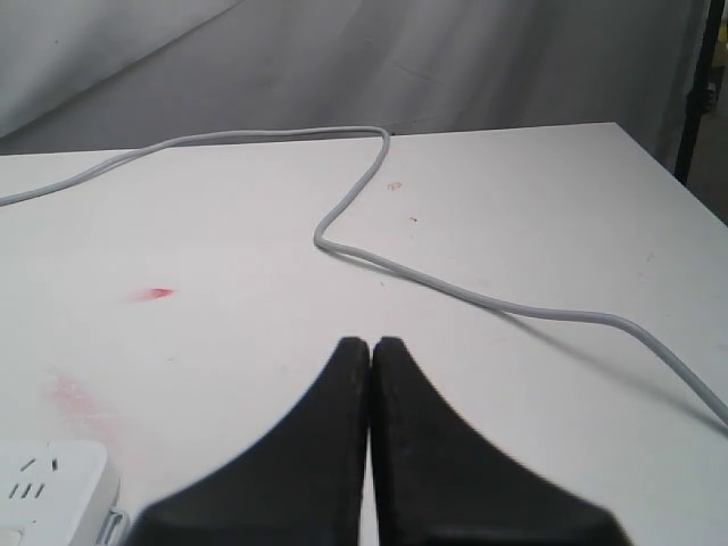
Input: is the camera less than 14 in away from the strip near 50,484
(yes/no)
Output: Yes.
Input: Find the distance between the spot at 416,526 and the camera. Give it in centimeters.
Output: Approximately 5.2 cm.
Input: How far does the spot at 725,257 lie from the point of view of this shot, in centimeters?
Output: I'd estimate 44.7 cm.
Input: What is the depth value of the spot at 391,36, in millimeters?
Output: 895 mm or so.
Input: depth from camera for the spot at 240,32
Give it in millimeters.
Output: Its depth is about 856 mm.
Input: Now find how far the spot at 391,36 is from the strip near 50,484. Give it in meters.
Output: About 0.794 m apart.
